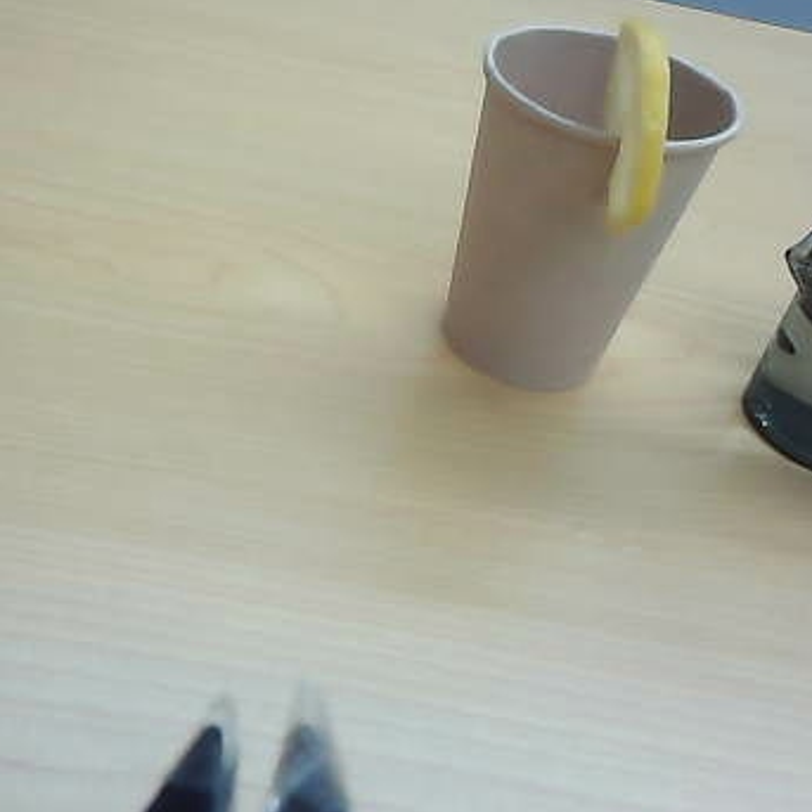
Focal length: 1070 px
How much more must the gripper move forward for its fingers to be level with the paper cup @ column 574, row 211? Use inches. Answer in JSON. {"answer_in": 7.9}
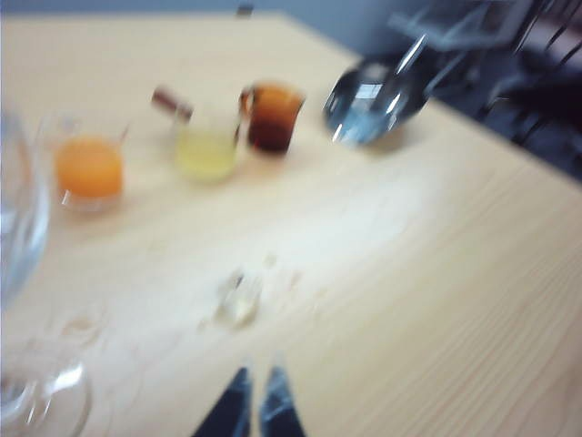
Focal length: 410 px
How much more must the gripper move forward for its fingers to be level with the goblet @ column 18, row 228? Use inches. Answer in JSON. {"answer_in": 1.6}
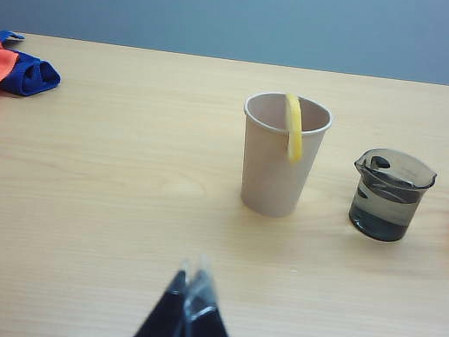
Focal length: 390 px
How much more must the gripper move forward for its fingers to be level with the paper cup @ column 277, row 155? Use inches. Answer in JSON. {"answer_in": 7.6}
